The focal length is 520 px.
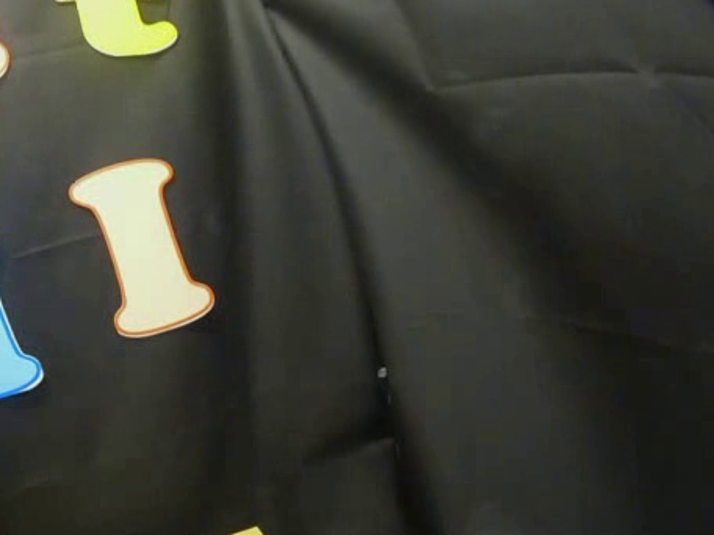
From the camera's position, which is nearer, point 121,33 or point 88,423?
point 88,423

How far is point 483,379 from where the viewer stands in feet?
2.217

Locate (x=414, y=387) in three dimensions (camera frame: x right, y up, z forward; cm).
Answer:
(9.2, -19.3, 73.8)

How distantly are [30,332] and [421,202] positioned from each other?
2.010 feet

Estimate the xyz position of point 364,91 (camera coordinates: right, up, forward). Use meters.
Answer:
(0.040, 0.316, 0.767)

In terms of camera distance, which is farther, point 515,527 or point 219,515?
point 219,515

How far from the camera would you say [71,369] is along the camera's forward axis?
0.633 m

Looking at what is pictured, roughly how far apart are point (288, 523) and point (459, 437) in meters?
0.389

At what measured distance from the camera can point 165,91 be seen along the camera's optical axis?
822mm

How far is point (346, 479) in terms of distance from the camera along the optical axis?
0.809 metres

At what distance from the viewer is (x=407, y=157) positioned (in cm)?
73.3

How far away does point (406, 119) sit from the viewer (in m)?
0.727

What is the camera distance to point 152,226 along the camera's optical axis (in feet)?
2.484

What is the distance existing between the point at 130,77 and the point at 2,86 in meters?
0.227

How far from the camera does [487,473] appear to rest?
657 millimetres

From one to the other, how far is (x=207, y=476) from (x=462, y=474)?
1.430ft

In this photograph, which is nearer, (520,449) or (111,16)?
(520,449)

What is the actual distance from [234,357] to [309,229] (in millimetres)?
278

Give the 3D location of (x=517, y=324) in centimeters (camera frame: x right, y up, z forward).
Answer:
(22.1, -7.0, 64.9)

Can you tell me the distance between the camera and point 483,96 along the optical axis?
0.636 meters

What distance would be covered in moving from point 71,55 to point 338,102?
0.463m
